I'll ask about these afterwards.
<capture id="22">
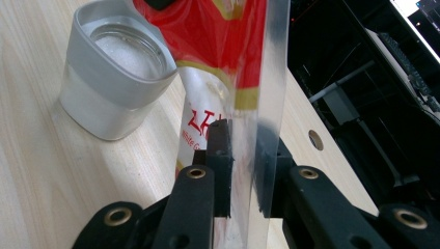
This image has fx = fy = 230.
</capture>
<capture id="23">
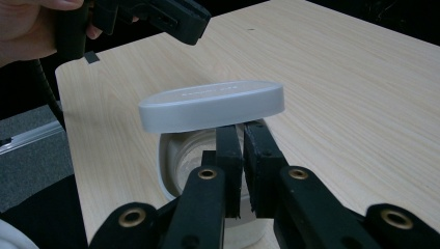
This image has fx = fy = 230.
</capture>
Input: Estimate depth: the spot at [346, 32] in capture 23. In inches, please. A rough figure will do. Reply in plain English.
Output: The picture puts the spot at [346, 32] in capture 23 at a depth of 18 inches.
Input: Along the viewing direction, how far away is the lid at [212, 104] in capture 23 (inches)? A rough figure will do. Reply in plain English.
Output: The picture puts the lid at [212, 104] in capture 23 at a depth of 4 inches.
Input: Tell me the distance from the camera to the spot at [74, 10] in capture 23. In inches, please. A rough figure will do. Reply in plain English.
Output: The distance between the lens and the spot at [74, 10] in capture 23 is 8 inches.
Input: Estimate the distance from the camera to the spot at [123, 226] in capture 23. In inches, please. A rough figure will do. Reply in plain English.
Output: The camera sees the spot at [123, 226] in capture 23 at a depth of 2 inches.
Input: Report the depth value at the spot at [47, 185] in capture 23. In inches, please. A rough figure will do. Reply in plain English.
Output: From where the picture was taken, the spot at [47, 185] in capture 23 is about 38 inches away.
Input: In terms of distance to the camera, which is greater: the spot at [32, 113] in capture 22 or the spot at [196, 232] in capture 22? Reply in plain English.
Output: Between the spot at [196, 232] in capture 22 and the spot at [32, 113] in capture 22, the one that lies farther from the camera is the spot at [32, 113] in capture 22.
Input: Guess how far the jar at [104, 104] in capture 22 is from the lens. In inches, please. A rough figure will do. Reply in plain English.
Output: The z-distance from the camera to the jar at [104, 104] in capture 22 is 7 inches.
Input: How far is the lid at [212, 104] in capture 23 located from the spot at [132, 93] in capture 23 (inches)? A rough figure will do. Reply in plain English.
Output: The direct distance between the lid at [212, 104] in capture 23 and the spot at [132, 93] in capture 23 works out to 12 inches.
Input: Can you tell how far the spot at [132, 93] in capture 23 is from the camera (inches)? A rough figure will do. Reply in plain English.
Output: In camera coordinates, the spot at [132, 93] in capture 23 has a depth of 14 inches.
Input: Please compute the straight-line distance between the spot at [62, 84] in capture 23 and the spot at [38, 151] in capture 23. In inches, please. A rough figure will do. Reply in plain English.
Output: A straight line from the spot at [62, 84] in capture 23 to the spot at [38, 151] in capture 23 would be 38 inches long.
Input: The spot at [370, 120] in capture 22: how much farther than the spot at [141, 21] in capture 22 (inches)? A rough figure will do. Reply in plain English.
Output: The extra depth of the spot at [370, 120] in capture 22 over the spot at [141, 21] in capture 22 is 33 inches.
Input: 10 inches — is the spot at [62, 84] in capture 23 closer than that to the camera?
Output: no
